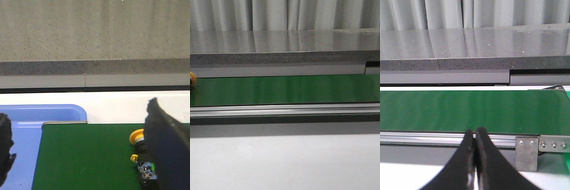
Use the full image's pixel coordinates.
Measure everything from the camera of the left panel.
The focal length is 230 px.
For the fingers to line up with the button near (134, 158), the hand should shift 84 mm right.
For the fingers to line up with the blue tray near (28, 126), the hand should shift 98 mm left.
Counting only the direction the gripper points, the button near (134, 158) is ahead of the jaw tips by 174 mm.
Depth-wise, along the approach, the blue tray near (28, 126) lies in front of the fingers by 317 mm.
